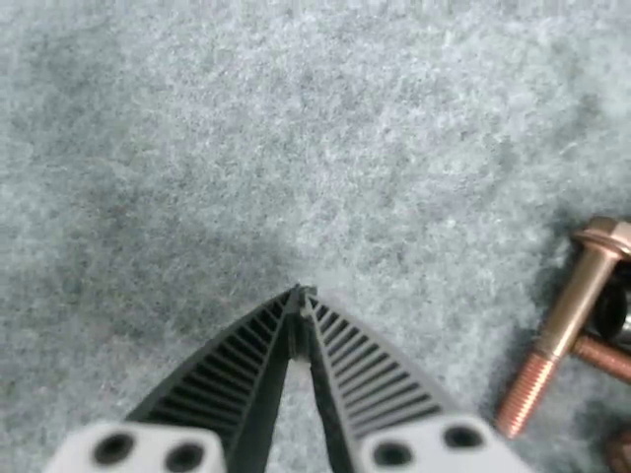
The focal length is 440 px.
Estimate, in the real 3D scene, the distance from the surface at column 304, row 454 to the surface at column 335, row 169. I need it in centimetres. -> distance from the surface at column 304, row 454 to the surface at column 335, row 169 is roughly 9.6 cm
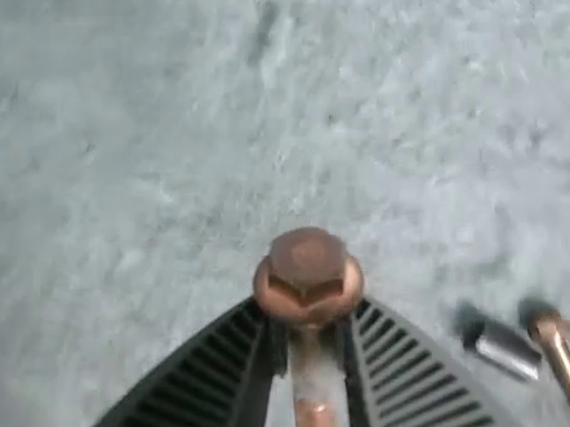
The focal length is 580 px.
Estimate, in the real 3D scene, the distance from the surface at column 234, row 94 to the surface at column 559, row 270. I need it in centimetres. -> distance from the surface at column 234, row 94 to the surface at column 559, row 270 is roughly 18.1 cm
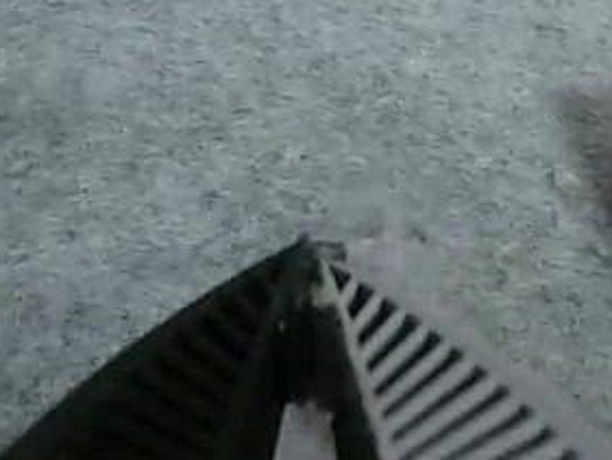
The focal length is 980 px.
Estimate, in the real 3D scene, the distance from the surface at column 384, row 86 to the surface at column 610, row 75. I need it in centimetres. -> distance from the surface at column 384, row 86 to the surface at column 610, row 75 is roughly 10.3 cm
